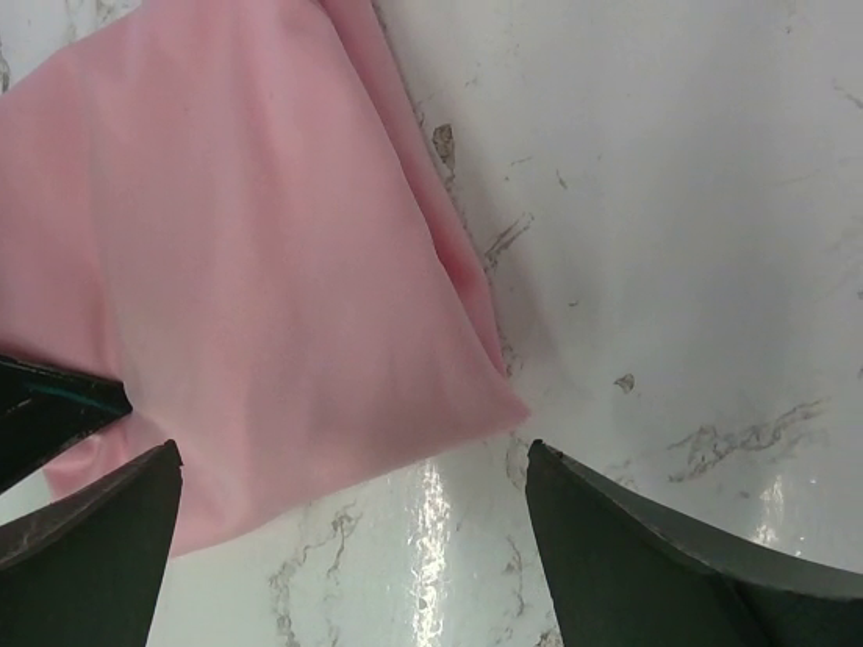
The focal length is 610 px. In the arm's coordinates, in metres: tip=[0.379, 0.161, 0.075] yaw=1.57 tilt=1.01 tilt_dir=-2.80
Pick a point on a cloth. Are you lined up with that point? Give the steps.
Cloth: pixel (200, 214)
Spot straight below the gripper: (424, 450)
Offset right in the picture ≈ -0.081 m
Offset up in the picture ≈ 0.084 m
Picture right, in the arm's axes = (cos(yaw), sin(yaw)) = (cos(1.57), sin(1.57)) = (0.001, 1.000)
Picture up, in the arm's axes = (-sin(yaw), cos(yaw)) = (-1.000, 0.001)
Move = offset right · picture right + offset up · picture up = -0.081 · (0.001, 1.000) + 0.084 · (-1.000, 0.001) = (-0.084, -0.081) m
Goal = tip + move = (0.379, 0.161) + (-0.084, -0.081) = (0.295, 0.080) m
Length of the move = √((-0.084)² + (-0.081)²) = 0.117 m
Lined up (within 0.02 m)? 0.117 ≥ 0.02, so no
